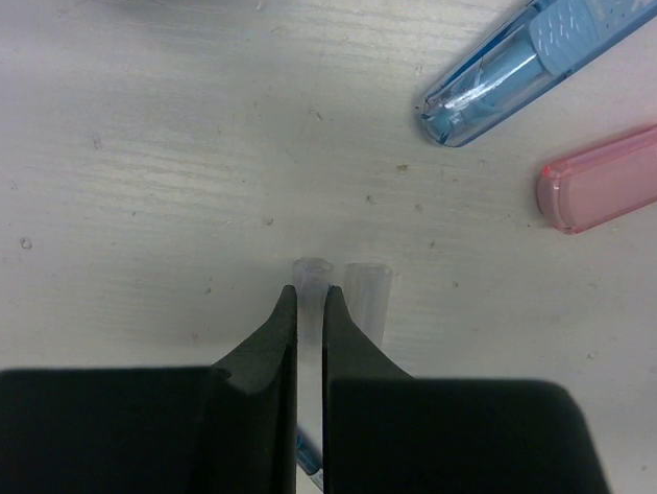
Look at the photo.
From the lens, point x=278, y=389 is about 3.8 inches away.
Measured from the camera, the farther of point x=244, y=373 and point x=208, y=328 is point x=208, y=328.
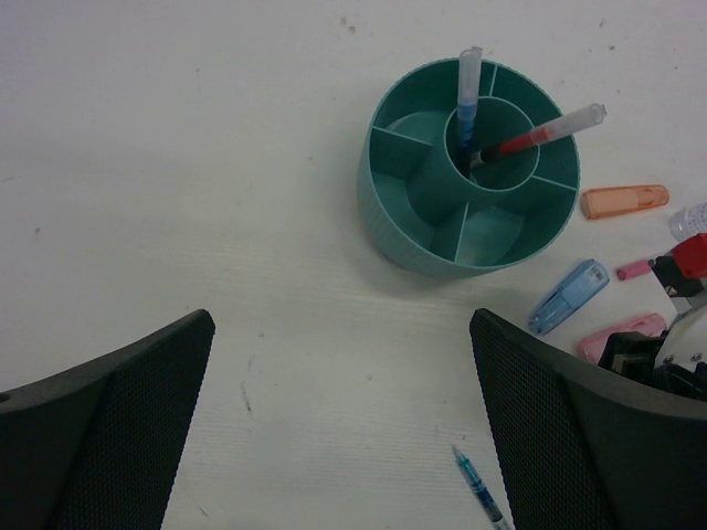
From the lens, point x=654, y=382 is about 9.5 inches away.
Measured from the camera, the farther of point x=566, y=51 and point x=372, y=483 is point x=566, y=51.
